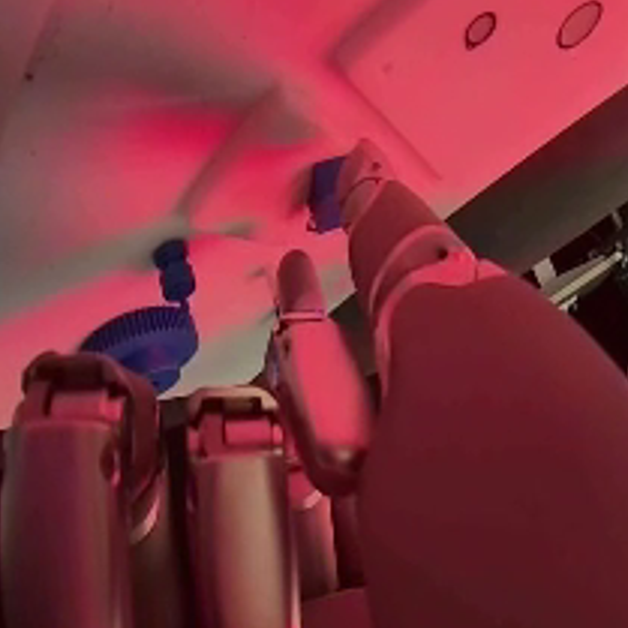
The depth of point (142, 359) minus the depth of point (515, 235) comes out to -18.7 cm.
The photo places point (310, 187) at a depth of 14.9 cm.
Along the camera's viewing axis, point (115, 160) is 10.9 cm out.
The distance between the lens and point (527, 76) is 13.8 cm.
